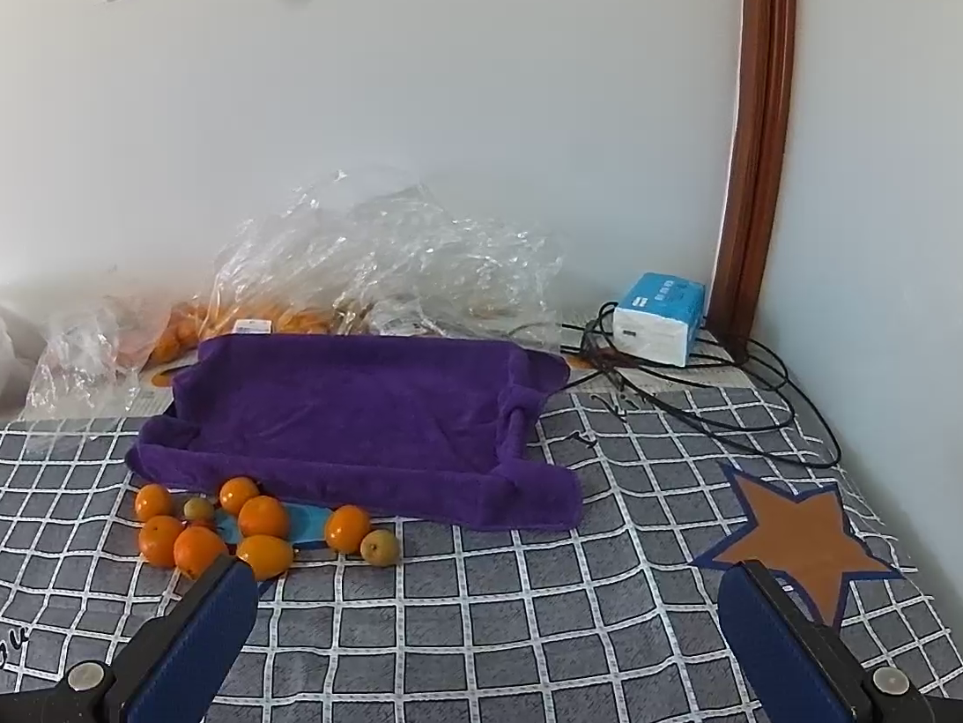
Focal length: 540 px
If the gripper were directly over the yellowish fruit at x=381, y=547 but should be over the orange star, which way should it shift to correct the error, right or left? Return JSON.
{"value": "right"}
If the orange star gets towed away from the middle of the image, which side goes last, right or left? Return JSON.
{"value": "left"}
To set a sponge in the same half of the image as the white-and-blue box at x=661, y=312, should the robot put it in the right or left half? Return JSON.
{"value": "right"}
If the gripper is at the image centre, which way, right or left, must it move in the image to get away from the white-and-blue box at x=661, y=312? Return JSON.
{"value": "left"}
